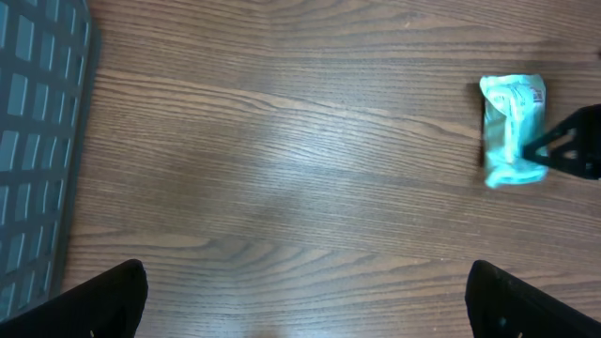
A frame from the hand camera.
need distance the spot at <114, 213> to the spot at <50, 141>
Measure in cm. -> 9.4
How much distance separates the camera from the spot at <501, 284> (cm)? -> 7.8
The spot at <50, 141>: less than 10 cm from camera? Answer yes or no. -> no
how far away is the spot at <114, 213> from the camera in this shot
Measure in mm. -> 315
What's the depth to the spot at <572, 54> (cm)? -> 37.4
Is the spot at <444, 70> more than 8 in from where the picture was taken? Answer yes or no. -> yes
